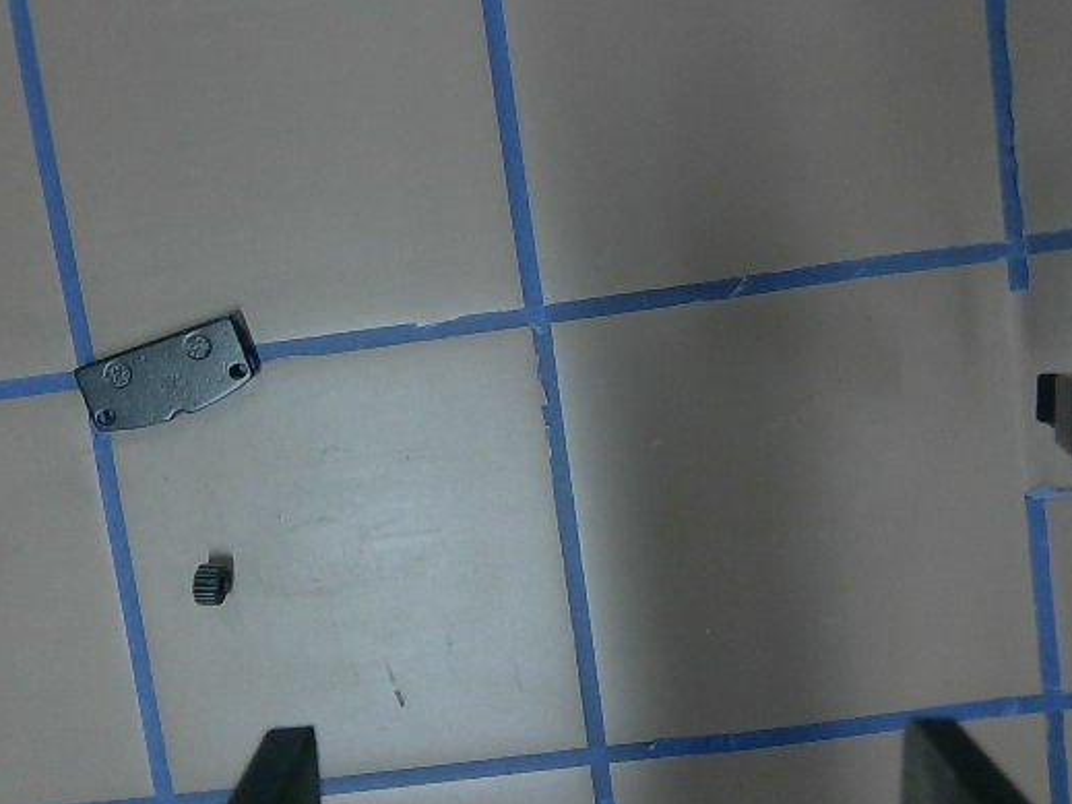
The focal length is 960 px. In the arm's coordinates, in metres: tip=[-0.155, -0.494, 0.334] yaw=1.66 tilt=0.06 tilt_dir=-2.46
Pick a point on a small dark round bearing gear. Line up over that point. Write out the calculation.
Small dark round bearing gear: at (215, 579)
Going straight down, the gripper lands at: (583, 468)
Error right in the image ≈ -0.194 m
Error up in the image ≈ -0.054 m
Image right, in the arm's axes = (cos(yaw), sin(yaw)) = (cos(1.66), sin(1.66)) = (-0.089, 0.996)
Image up, in the arm's axes = (-sin(yaw), cos(yaw)) = (-0.996, -0.089)
Move = error right × image right + error up × image up = -0.194 × (-0.089, 0.996) + (-0.054) × (-0.996, -0.089) = (0.071, -0.188) m
Target = tip + move = (-0.155, -0.494) + (0.071, -0.188) = (-0.084, -0.682) m
Length of the move = √(0.071² + (-0.188)²) = 0.201 m
Lined up to begin with (within 0.02 m)? 0.201 ≥ 0.02, so no
